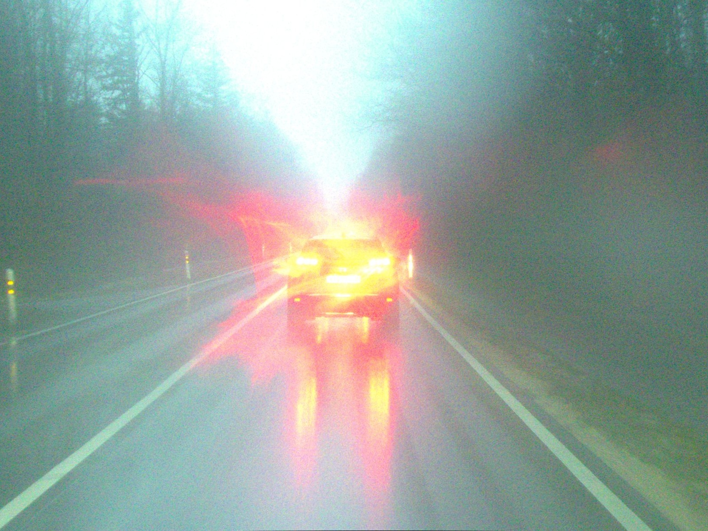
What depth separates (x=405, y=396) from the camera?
22404 millimetres

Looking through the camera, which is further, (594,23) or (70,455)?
(594,23)

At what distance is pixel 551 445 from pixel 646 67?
3004 centimetres

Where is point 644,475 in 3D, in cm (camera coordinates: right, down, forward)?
(189, 136, 984)

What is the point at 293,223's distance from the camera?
73.7 ft

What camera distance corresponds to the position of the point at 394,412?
22.4 meters

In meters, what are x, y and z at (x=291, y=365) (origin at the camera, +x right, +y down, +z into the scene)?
(-0.92, 1.46, 22.33)

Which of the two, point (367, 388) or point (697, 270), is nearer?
point (367, 388)

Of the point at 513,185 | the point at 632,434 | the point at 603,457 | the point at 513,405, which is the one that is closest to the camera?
the point at 603,457

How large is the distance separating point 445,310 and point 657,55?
1738 cm

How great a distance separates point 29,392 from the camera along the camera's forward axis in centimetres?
2739

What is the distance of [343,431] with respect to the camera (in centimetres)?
2234

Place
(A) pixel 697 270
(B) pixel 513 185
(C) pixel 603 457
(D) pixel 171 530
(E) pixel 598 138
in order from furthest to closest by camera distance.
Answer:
(B) pixel 513 185 → (E) pixel 598 138 → (A) pixel 697 270 → (C) pixel 603 457 → (D) pixel 171 530

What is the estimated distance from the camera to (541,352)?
20429mm

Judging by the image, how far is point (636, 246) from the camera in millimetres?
45810

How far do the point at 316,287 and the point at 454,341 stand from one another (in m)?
2.20

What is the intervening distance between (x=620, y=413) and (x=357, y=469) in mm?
9306

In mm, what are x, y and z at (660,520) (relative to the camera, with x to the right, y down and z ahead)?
(1649, 1361, 8148)

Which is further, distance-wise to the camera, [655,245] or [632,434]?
[655,245]

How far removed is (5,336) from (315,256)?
19.8 ft

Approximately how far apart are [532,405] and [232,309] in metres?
9.66

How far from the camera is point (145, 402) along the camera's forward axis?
13.5 m

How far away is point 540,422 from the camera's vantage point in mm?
12492
